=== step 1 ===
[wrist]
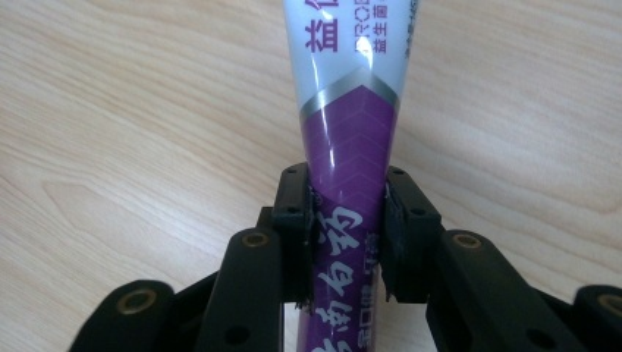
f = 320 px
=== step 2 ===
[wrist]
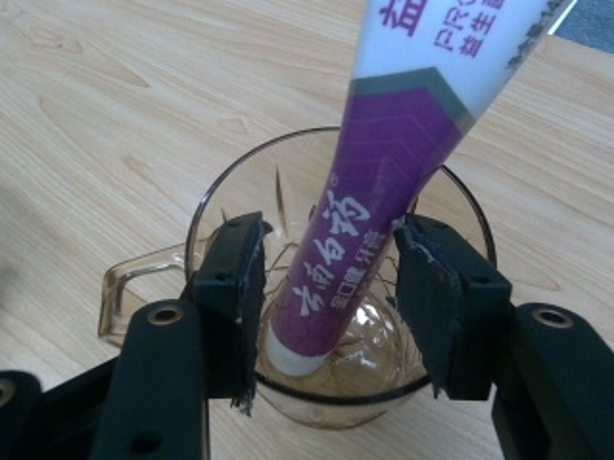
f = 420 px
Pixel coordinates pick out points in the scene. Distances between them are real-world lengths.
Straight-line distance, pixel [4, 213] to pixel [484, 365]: 10 inches.
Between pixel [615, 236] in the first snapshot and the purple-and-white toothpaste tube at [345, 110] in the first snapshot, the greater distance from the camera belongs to pixel [615, 236] in the first snapshot.
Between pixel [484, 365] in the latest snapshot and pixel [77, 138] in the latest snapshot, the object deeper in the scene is pixel [77, 138] in the latest snapshot.
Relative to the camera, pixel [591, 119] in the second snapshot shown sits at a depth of 10 inches.
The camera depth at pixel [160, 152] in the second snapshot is 10 inches.
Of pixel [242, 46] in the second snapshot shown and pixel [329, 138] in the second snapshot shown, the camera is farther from pixel [242, 46] in the second snapshot shown.
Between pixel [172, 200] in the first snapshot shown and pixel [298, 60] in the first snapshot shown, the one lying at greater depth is pixel [172, 200] in the first snapshot shown.
